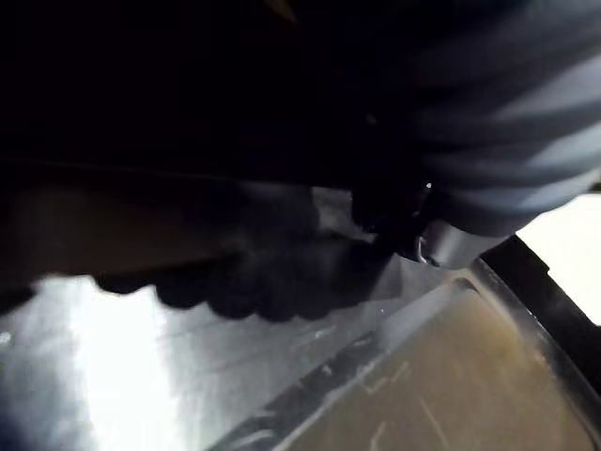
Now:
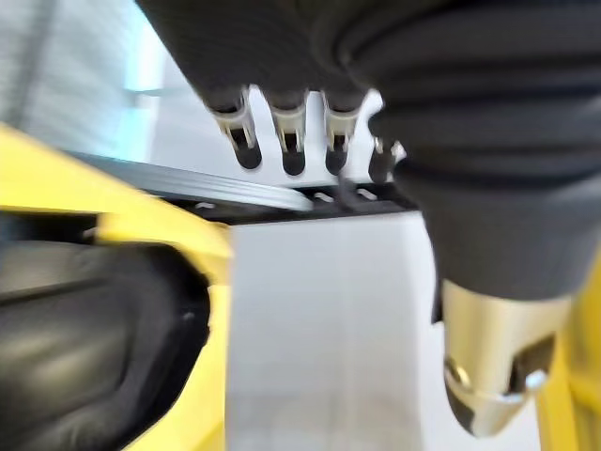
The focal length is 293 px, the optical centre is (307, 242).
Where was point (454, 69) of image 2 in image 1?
on the gripper
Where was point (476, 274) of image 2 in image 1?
on the gripper
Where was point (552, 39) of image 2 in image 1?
moved
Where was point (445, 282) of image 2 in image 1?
on the gripper
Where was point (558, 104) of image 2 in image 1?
moved
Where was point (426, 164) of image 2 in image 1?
on the gripper
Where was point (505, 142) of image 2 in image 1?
on the gripper
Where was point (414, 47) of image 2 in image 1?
on the gripper
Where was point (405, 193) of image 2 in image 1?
on the gripper
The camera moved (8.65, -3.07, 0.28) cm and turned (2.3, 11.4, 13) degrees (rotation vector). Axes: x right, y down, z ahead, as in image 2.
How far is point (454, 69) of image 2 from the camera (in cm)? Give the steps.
Same point in image 1: it moves with the camera, so can't triangulate
Estimated depth ≈ 5.1 cm
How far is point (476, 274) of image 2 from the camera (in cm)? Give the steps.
Same point in image 1: it moves with the camera, so can't triangulate
Estimated depth ≈ 8.0 cm
